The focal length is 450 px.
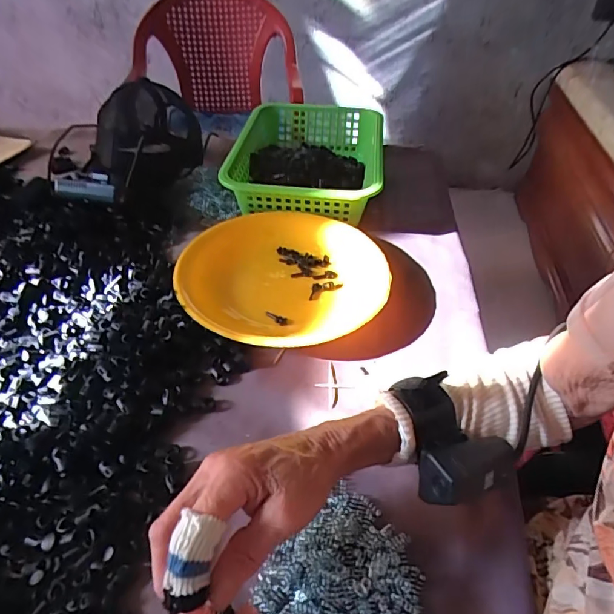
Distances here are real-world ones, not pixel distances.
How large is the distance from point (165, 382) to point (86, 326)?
5.12 inches

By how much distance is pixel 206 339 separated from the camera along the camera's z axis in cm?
46.8

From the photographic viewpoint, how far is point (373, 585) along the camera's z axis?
323mm

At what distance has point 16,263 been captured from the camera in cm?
52.1

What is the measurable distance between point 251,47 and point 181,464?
4.044 ft

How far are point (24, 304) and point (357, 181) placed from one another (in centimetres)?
49.2

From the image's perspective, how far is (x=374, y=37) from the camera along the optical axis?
1499 mm

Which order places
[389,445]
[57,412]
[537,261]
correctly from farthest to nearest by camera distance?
1. [537,261]
2. [57,412]
3. [389,445]

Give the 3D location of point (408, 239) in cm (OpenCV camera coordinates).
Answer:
(14.4, -9.6, 64.4)

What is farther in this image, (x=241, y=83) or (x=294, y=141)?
(x=241, y=83)

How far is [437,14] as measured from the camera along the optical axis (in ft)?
4.72

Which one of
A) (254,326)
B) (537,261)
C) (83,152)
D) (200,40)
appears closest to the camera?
(254,326)

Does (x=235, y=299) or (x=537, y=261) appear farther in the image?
(x=537, y=261)

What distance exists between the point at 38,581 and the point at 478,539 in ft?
1.05

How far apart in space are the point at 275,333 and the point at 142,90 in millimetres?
458

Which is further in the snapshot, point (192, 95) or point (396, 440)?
point (192, 95)

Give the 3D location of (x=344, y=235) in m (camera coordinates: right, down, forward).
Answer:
(0.049, -0.094, 0.598)

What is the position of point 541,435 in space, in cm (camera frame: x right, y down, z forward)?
(18.0, 9.9, 34.9)

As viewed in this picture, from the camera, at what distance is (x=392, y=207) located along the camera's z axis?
71.7cm

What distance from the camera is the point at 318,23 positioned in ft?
4.75

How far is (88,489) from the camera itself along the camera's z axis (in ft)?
1.20

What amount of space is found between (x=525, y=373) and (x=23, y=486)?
0.40 metres

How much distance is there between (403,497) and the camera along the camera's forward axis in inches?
14.74
